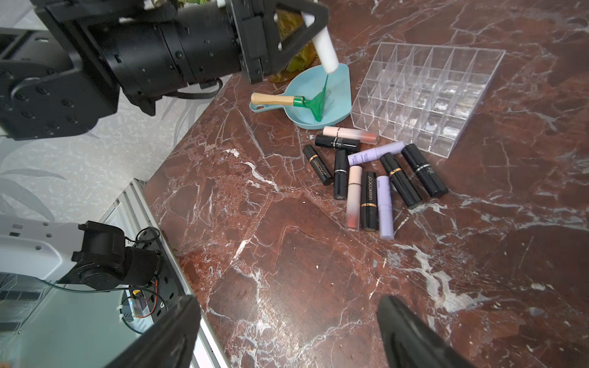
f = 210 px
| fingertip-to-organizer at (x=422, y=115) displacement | right 194 millimeters, then up 38 millimeters, then forward 252 millimeters |
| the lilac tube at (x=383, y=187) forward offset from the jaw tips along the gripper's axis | 195 millimeters |
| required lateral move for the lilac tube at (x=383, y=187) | right |
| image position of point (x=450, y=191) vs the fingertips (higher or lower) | higher |
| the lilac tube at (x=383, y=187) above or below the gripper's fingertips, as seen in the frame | above |
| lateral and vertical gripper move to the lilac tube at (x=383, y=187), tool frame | right 131 millimeters, then down 42 millimeters |
